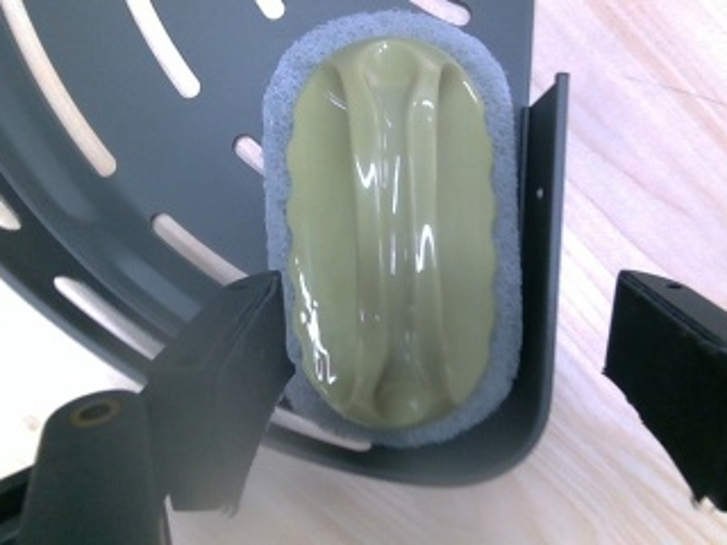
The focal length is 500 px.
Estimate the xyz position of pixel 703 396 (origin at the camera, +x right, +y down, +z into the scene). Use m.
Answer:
(0.051, 0.019, 0.070)

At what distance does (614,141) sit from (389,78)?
0.309 feet

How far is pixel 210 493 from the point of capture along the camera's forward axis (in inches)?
2.83

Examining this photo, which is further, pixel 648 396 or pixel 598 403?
pixel 598 403

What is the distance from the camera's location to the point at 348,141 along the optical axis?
13.8 cm

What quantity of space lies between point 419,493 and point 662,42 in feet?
0.626

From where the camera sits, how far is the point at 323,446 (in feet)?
0.522

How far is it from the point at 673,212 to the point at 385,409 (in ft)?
0.427

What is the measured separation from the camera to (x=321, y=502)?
18.9 cm

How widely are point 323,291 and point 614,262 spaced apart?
112 millimetres

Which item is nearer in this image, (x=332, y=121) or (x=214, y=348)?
(x=214, y=348)

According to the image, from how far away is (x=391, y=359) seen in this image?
0.462ft

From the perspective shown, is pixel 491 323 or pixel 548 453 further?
pixel 548 453

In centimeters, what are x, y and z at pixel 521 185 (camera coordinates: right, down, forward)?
(5.4, -3.0, 16.5)

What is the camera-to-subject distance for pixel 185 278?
183 mm

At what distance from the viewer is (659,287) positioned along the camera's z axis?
0.278ft

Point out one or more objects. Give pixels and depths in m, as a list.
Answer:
- scrubber [396, 228]: 0.136 m
- slotted tray [71, 214]: 0.181 m

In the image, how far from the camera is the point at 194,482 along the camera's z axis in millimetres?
72
